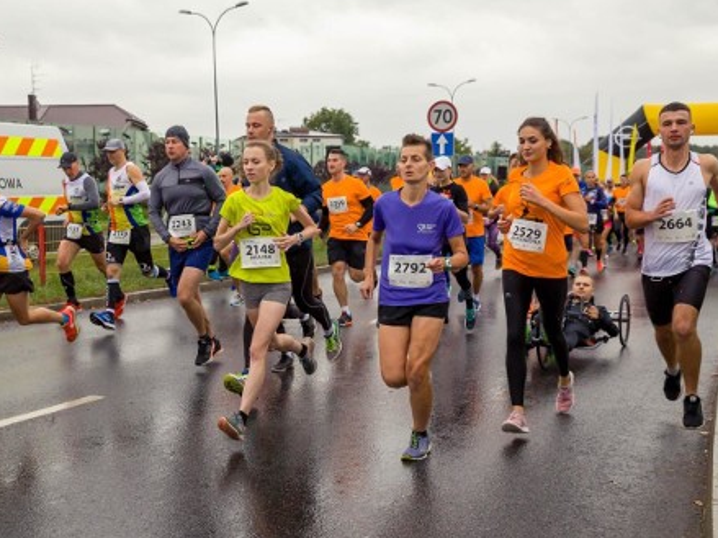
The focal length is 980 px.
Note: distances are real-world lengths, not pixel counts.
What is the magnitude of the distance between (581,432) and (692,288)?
115cm

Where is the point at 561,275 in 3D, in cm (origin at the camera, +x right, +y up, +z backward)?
(130, -4, -640)

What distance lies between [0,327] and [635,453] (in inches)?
299

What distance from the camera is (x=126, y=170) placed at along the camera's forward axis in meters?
11.3

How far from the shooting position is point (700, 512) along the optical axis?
15.8 feet

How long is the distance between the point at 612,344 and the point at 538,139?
446 centimetres

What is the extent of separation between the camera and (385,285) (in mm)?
5640

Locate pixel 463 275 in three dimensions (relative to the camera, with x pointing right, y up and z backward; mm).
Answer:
(1141, -73, -10810)

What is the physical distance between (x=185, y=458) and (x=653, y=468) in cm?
265

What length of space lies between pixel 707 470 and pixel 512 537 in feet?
5.38

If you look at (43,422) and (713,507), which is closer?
(713,507)

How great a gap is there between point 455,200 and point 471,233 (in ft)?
5.84

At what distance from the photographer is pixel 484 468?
5523 millimetres

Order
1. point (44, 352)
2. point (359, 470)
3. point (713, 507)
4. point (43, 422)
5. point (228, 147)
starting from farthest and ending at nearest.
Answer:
point (228, 147)
point (44, 352)
point (43, 422)
point (359, 470)
point (713, 507)

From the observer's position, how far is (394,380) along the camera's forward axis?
559 centimetres

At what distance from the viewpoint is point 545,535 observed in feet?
14.6

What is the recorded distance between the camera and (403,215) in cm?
568

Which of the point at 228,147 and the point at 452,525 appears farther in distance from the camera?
the point at 228,147

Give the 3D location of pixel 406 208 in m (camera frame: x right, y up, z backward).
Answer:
(0.27, 0.35, -5.69)

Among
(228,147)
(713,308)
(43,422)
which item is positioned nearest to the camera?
(43,422)

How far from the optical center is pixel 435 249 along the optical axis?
5.62 meters

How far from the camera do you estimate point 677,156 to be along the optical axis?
6.25 meters

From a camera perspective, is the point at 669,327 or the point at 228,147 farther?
the point at 228,147
